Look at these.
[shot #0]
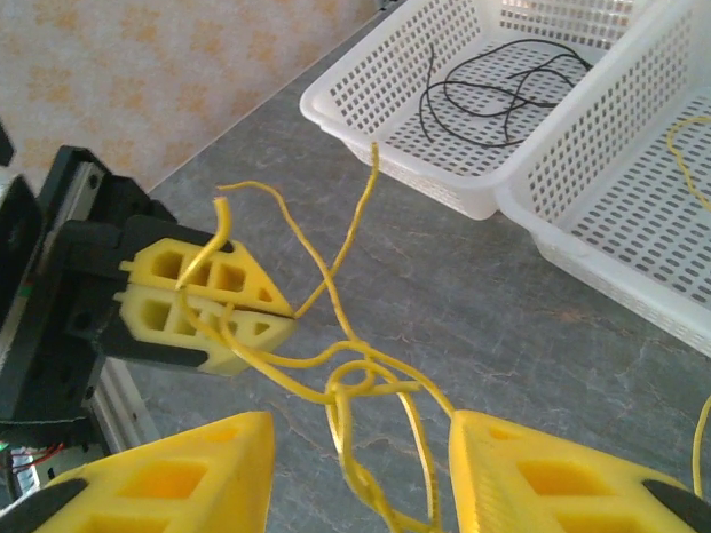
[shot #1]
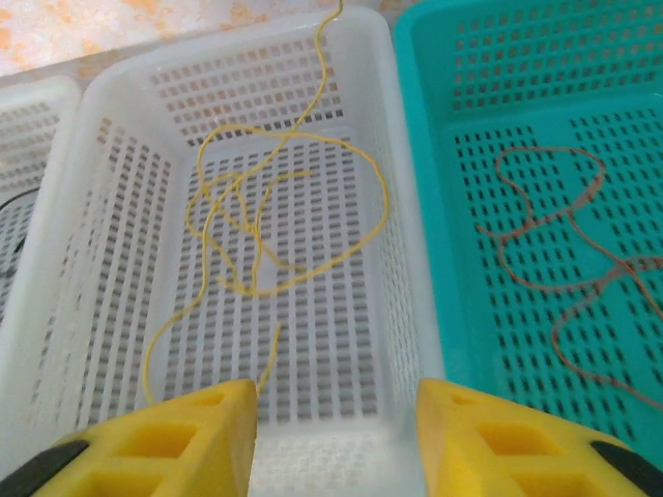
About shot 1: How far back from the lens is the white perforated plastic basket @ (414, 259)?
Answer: The white perforated plastic basket @ (414, 259) lies at roughly 0.221 meters from the camera.
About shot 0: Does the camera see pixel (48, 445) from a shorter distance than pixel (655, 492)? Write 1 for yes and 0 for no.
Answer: 0
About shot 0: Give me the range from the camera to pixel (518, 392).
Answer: Along the camera's viewing axis, pixel (518, 392) is 0.373 meters out.
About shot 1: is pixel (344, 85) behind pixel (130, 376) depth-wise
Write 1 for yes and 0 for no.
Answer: 1
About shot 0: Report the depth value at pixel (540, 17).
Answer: Along the camera's viewing axis, pixel (540, 17) is 0.559 meters out.
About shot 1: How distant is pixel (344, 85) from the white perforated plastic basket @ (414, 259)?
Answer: The direct distance between the white perforated plastic basket @ (414, 259) and pixel (344, 85) works out to 0.212 meters.
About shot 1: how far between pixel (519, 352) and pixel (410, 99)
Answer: distance from pixel (519, 352) to pixel (410, 99) is roughly 0.186 meters
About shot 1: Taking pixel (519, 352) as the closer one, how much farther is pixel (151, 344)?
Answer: Compared with pixel (519, 352), pixel (151, 344) is farther from the lens by 0.053 meters.
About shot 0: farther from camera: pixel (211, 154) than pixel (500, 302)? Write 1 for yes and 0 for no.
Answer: 1
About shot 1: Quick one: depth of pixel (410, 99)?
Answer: From where the picture was taken, pixel (410, 99) is about 0.261 meters away.
